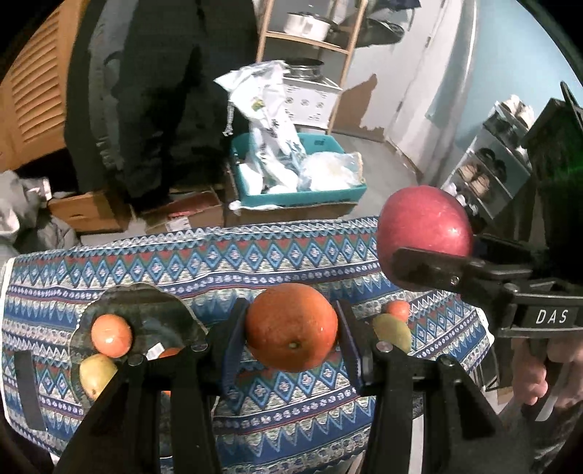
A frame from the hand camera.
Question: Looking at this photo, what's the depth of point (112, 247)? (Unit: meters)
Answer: 0.305 m

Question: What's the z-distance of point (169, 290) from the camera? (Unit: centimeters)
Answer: 31.0 cm

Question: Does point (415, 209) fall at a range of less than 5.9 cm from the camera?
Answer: no

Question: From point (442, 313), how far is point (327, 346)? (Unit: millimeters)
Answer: 449 mm

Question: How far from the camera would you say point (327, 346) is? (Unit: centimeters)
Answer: 9.2 cm

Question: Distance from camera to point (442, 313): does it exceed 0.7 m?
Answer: no

